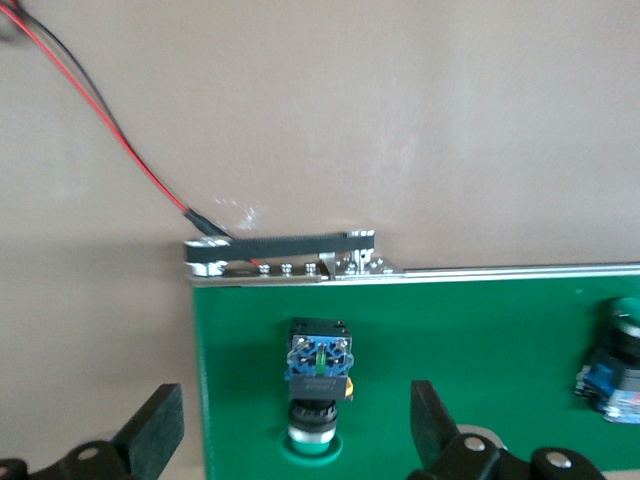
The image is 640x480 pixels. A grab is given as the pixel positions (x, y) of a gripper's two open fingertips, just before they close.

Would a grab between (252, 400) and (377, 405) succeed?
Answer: No

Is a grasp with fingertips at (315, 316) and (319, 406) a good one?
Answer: No

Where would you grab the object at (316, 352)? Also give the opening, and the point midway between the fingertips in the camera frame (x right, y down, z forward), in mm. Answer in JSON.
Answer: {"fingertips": [[268, 356], [365, 352]], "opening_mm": 59, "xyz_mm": [-3, 68, 237]}

